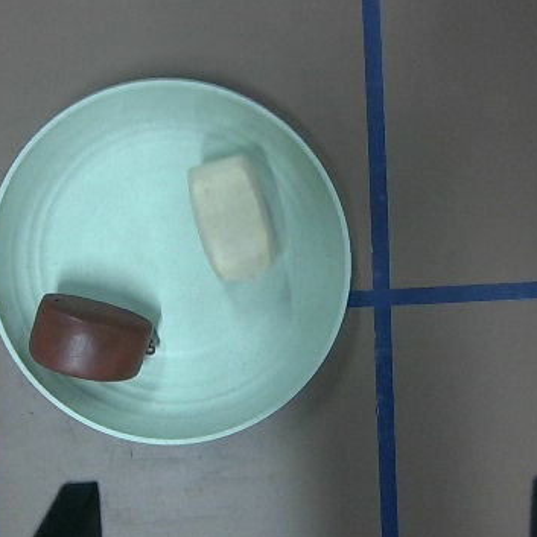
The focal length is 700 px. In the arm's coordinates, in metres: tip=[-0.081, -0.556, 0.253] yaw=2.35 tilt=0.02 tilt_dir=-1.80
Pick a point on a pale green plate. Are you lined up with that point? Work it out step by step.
Pale green plate: pixel (92, 213)
Going straight down, the gripper lands at: (283, 305)
Error right in the image ≈ -0.110 m
Error up in the image ≈ 0.054 m
Image right, in the arm's axes = (cos(yaw), sin(yaw)) = (cos(2.35), sin(2.35)) = (-0.703, 0.711)
Image up, in the arm's axes = (-sin(yaw), cos(yaw)) = (-0.711, -0.703)
Move = error right × image right + error up × image up = -0.110 × (-0.703, 0.711) + 0.054 × (-0.711, -0.703) = (0.039, -0.116) m
Target = tip + move = (-0.081, -0.556) + (0.039, -0.116) = (-0.042, -0.672) m
Length of the move = √(0.039² + (-0.116)²) = 0.122 m
Lined up (within 0.02 m)? 0.122 ≥ 0.02, so no
